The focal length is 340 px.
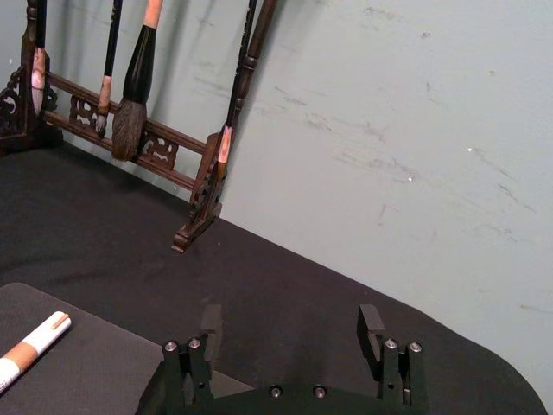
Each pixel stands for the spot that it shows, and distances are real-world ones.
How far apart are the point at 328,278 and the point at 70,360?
0.28 metres

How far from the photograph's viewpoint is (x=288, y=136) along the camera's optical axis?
1.275 feet

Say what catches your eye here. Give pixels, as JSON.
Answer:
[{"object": "orange band", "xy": [29, 347]}]

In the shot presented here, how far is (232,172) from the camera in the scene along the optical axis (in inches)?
16.72

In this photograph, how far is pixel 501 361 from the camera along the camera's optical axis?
1.282 feet

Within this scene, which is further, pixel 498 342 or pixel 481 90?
pixel 498 342

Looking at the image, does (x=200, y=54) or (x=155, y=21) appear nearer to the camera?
(x=155, y=21)

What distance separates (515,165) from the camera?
1.088ft

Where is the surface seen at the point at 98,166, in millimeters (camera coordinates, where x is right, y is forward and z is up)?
(-237, 454, 55)

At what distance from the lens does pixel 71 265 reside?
0.30m

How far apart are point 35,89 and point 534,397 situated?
637mm

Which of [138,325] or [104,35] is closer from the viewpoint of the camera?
[138,325]

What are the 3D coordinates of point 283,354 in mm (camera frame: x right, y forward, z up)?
(8, 295, -128)

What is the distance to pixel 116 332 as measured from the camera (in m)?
0.26

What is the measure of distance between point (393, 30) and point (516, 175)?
18.7cm

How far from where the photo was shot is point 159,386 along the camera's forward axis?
0.22 m

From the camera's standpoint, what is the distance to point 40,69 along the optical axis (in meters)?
0.37

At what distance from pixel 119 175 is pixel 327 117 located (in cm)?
28.3
